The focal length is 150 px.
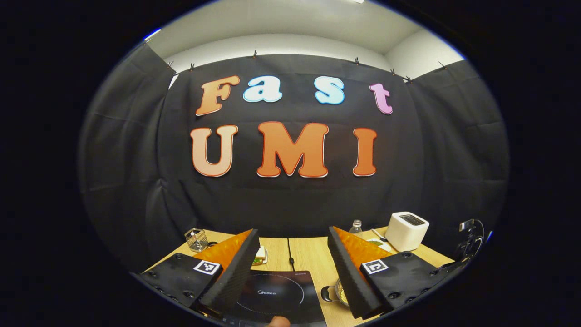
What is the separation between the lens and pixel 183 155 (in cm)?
73.1

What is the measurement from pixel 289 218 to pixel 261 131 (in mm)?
541

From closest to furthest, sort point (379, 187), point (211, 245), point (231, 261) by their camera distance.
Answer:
point (231, 261) → point (211, 245) → point (379, 187)

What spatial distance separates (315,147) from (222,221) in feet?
2.421

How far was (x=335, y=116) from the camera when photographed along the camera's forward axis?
71.3 cm

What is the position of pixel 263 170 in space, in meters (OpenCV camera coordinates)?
(-0.132, 0.028, 0.725)

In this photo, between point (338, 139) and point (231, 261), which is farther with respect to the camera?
point (338, 139)

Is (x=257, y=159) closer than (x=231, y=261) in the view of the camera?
No

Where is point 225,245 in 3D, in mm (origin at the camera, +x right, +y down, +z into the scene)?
(-55, 78, 98)

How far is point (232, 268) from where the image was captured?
0.068m

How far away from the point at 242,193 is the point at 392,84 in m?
1.382

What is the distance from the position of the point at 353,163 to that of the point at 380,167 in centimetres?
18.1

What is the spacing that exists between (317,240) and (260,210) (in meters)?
0.355

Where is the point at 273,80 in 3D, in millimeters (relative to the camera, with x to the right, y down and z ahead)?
(-103, -602, 758)

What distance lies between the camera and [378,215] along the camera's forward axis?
0.705 m

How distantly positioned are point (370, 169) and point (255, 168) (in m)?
0.614

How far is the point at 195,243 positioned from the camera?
433 millimetres

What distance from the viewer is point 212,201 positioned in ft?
2.469

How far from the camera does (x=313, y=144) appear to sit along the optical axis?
0.706 m

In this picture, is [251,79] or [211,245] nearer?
[211,245]

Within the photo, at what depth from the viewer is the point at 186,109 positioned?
0.737m

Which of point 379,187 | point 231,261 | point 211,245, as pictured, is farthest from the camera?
point 379,187

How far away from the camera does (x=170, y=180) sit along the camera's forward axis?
685mm
